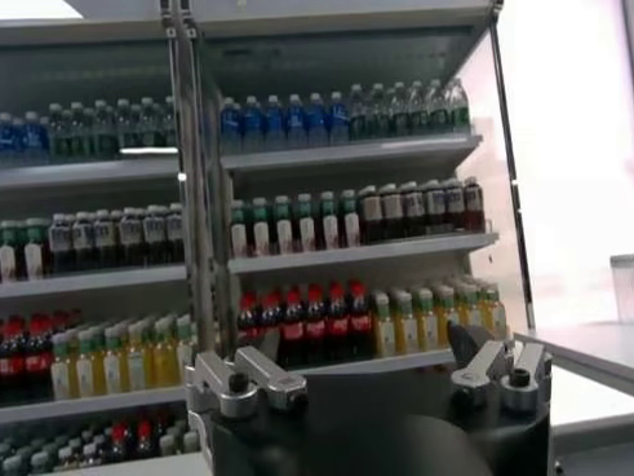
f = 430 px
[request] Out of the surface at (421, 265) and the surface at (588, 92), which one is the farther away?
[reply] surface at (588, 92)
[request] Could you estimate how far the surface at (632, 443) is from the camera, in centimeters? Just the number.
[reply] 179
[request] Which one's nearer, the surface at (633, 105) or the surface at (586, 335)?
[reply] surface at (586, 335)
